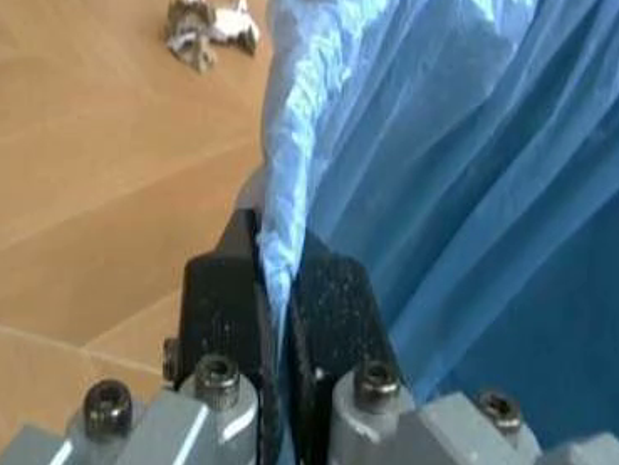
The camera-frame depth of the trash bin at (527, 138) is 20 cm.
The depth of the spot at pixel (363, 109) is 17 cm.
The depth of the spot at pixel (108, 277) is 59 cm.
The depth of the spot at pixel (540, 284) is 23 cm.
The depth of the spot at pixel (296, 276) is 11 cm.
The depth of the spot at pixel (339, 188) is 19 cm.
